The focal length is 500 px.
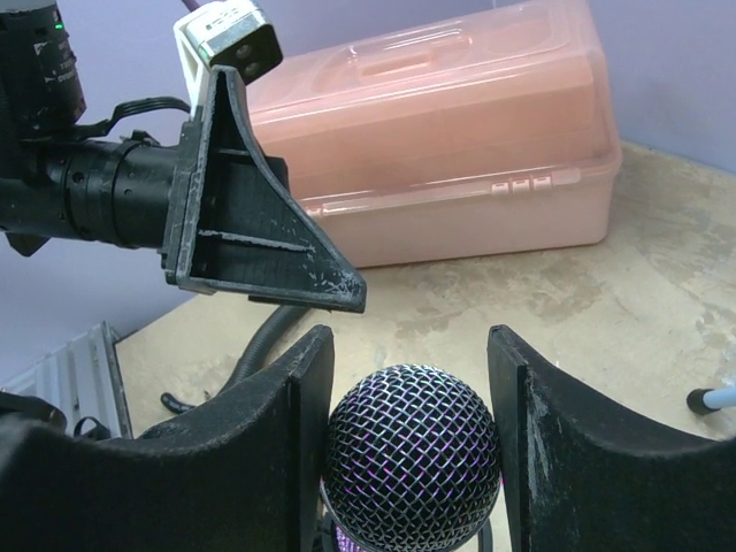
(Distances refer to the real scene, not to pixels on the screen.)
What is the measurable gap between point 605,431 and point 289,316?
536 mm

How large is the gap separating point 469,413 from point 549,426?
0.149ft

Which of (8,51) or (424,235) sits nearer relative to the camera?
(8,51)

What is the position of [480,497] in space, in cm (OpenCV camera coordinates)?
(2.7, 5.3, 11.7)

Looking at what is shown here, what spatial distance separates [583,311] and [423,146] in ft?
0.732

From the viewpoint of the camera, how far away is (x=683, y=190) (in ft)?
1.772

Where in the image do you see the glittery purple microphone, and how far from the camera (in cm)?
[412,443], 11.4 cm

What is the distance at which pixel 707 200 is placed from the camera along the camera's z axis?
1.691 feet

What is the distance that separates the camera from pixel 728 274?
441 mm

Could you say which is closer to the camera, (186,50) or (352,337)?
(186,50)

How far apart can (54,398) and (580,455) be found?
71.6cm

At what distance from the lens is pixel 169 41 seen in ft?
1.994

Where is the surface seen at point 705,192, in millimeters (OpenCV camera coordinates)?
(381, -95, 527)

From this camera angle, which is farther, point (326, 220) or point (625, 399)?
point (326, 220)

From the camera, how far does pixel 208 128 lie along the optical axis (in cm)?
22.6

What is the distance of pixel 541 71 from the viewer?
1.353 ft

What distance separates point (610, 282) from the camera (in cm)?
48.4

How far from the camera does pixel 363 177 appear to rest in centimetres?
51.6
